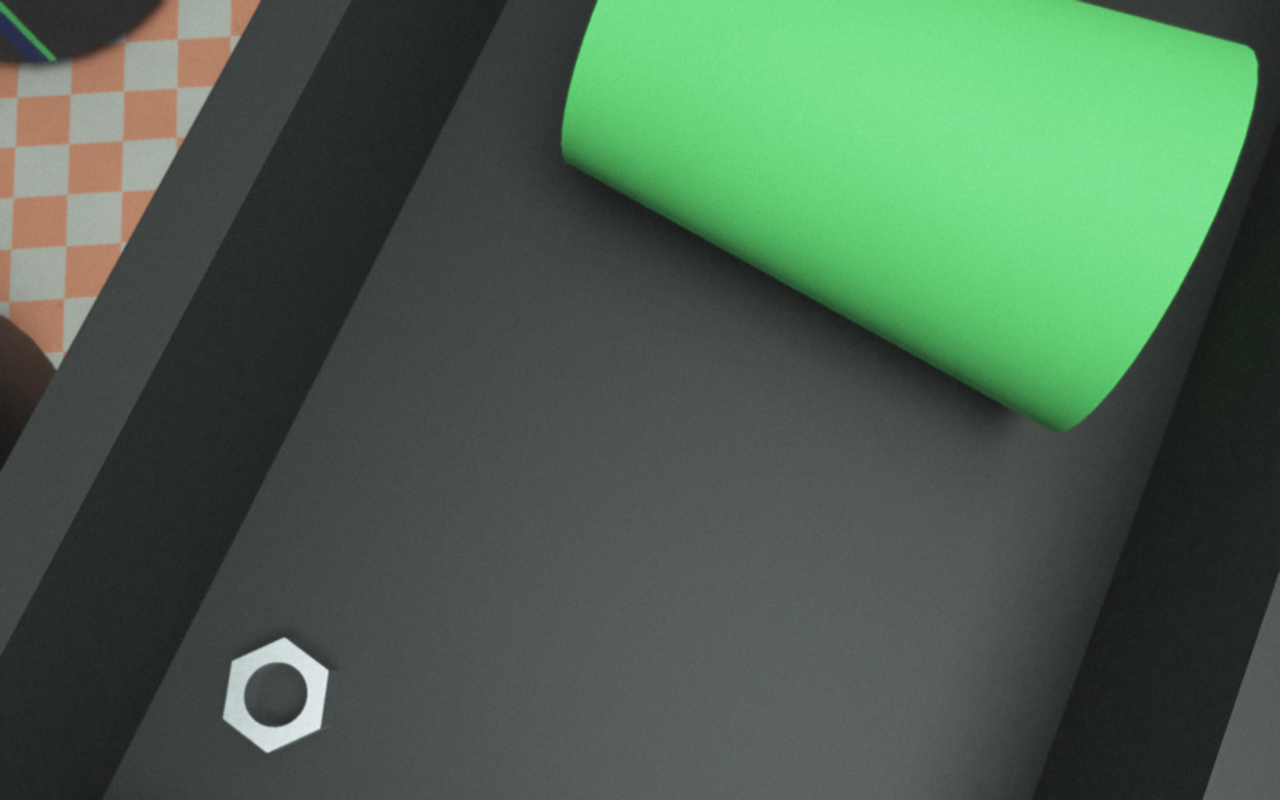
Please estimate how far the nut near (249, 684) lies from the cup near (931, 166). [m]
0.164 m
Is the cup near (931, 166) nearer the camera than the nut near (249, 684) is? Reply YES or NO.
YES
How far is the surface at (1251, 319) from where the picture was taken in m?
0.246 m
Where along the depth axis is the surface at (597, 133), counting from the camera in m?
0.228 m
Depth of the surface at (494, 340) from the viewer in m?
0.271 m
